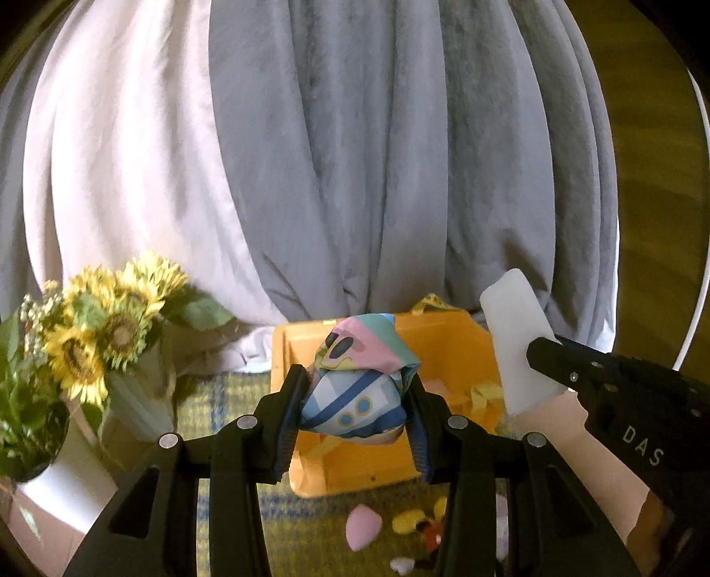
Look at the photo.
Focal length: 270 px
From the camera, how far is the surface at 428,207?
Its depth is about 36.7 cm.
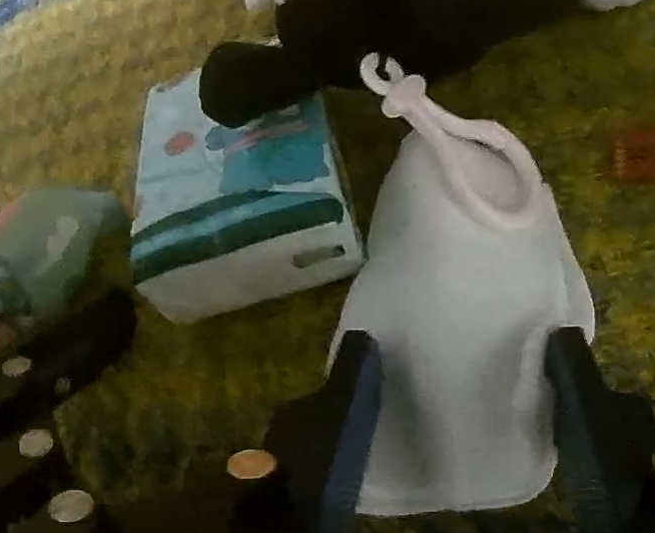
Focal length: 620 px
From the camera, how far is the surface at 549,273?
Its depth is about 11.5 cm.
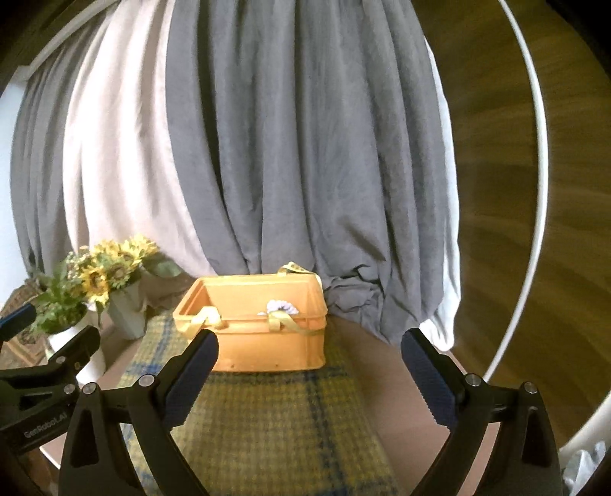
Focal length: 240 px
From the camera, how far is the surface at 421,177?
Its depth is about 41.2 cm.
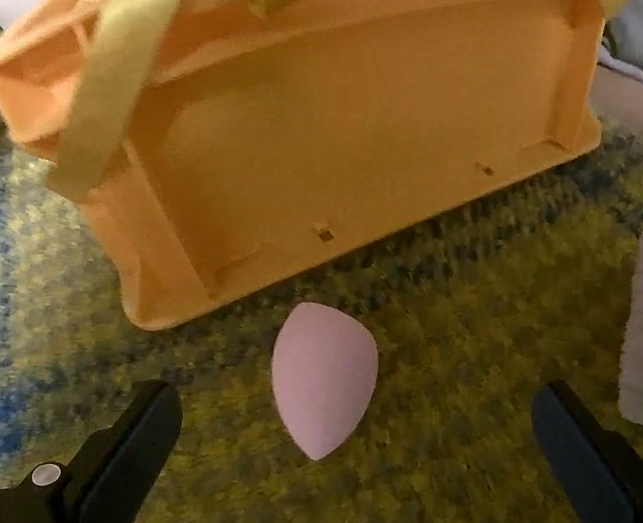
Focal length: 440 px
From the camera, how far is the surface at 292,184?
Its depth is about 17.8 cm.
